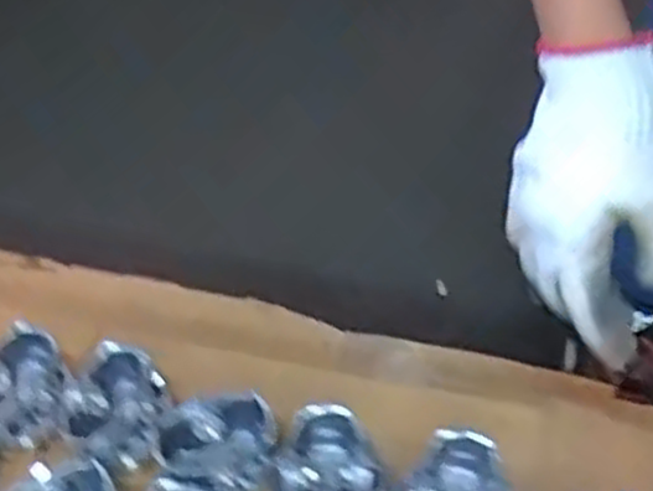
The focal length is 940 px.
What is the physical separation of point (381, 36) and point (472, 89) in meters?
0.25

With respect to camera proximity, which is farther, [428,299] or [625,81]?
[428,299]

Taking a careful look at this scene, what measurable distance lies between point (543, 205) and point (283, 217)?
1.39 m

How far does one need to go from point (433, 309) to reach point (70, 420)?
141.6cm

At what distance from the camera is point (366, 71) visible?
1.81 meters

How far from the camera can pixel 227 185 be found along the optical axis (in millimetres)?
1840

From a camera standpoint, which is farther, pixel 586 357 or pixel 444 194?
pixel 444 194

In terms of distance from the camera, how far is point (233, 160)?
1.83 meters

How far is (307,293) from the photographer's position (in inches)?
74.79

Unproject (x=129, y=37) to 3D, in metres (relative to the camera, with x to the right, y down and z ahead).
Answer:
(-0.364, -0.383, 1.746)

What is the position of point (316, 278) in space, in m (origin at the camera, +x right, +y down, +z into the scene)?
(-0.020, 0.066, 1.893)

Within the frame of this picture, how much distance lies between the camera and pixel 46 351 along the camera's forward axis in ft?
2.18

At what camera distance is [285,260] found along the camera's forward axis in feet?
6.15

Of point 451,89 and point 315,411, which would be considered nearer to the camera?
point 315,411

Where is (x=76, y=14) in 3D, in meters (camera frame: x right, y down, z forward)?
(-0.430, -0.397, 1.624)

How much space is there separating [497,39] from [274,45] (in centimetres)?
49.5

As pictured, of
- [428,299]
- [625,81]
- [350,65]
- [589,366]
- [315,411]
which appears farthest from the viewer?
[428,299]

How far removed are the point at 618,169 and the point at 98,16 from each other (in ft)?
4.54

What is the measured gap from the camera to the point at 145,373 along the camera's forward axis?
637 mm

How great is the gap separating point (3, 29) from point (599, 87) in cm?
126.9

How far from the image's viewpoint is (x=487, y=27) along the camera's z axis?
190.8cm

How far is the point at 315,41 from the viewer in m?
1.75

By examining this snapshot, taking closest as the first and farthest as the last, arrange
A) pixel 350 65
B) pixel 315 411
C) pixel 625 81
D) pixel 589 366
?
pixel 625 81 → pixel 315 411 → pixel 589 366 → pixel 350 65
